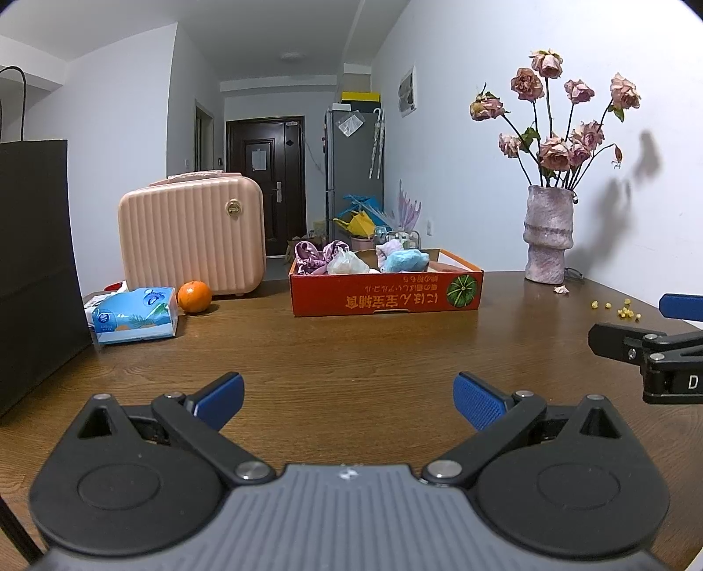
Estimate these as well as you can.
**Determine whether point x=347, y=221 or point x=304, y=106 is closer to the camera.**
point x=347, y=221

**How far are point x=372, y=36 and point x=347, y=221 from each other? Give it in metres. Leave out the unit.**
1.98

**Distance, point x=304, y=106 to point x=152, y=347? Give it in metres. Leave out the unit.**
4.89

**I want to know how far point x=372, y=36 is from the camera. Give it in metres. Leave out the unit.**
2.55

